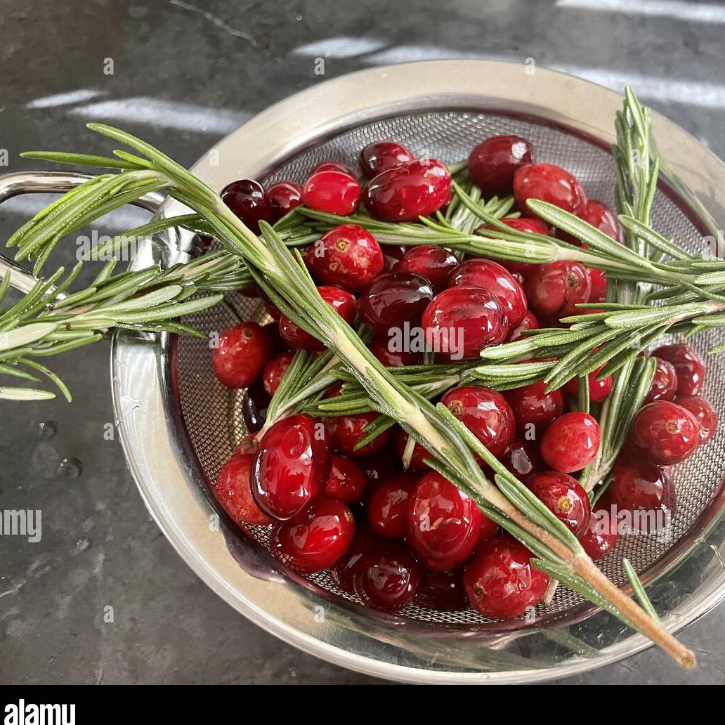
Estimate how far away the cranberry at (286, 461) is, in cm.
14.0
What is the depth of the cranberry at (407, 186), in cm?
16.4
